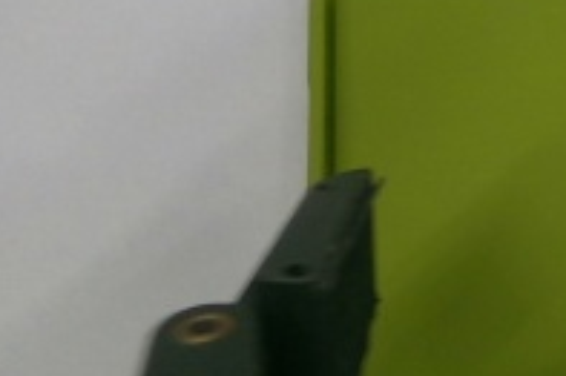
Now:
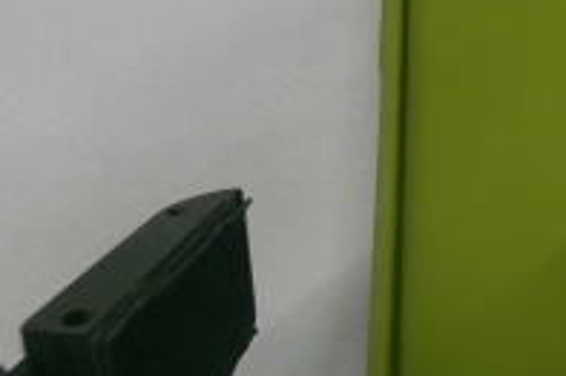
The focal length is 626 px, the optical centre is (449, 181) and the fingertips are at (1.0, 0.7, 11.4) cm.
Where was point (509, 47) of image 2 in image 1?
[423, 60]
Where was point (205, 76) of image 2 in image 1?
[160, 99]
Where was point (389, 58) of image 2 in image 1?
[317, 75]
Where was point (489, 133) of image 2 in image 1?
[407, 136]
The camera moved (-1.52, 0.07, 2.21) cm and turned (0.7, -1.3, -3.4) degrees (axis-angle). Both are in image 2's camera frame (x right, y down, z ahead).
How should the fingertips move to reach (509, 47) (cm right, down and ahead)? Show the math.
Same point in image 1: (423, 60)
Lens distortion: small
Without the rotation = (423, 60) rotated by (-0.7, 1.3, 3.4) degrees = (444, 67)
Shift in x = 444 - 509 = -65 px
Pixels from centre = 444 - 449 = -5 px
Depth = (focal length * move right - pixels from centre * move ahead) / shift = (626 * (-1.52) - (-5) * 2.21) / (-65) = (-951.52 - (-11.05)) / (-65) = -940.47 / (-65) = 14.5 cm
Right of the camera = (x - centre x) * depth / focal length = (509 - 449) * 14.5 / 626 = 1.4 cm
Down from the camera = (y - centre y) * depth / focal length = (47 - 181) * 14.5 / 626 = -3.1 cm
Offset = (right, down, depth) - fingertips = (1.4, -3.1, 14.5) - (1.0, 0.7, 11.4) = (0.4, -3.8, 3.1) cm
Between the fingers? no
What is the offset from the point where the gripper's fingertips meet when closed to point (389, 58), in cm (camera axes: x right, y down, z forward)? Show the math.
Same point in image 1: (317, 75)
Lens distortion: small
Without the rotation = (317, 75) rotated by (-0.7, 1.3, 3.4) degrees = (338, 76)
Shift in x = 338 - 389 = -51 px
Pixels from centre = 338 - 449 = -111 px
Depth = (focal length * move right - pixels from centre * move ahead) / shift = (626 * (-1.52) - (-111) * 2.21) / (-51) = (-951.52 - (-245.31)) / (-51) = -706.21 / (-51) = 13.8 cm
Right of the camera = (x - centre x) * depth / focal length = (389 - 449) * 13.8 / 626 = -1.3 cm
Down from the camera = (y - centre y) * depth / focal length = (58 - 181) * 13.8 / 626 = -2.7 cm
Offset = (right, down, depth) - fingertips = (-1.3, -2.7, 13.8) - (1.0, 0.7, 11.4) = (-2.3, -3.4, 2.4) cm
Between the fingers? no
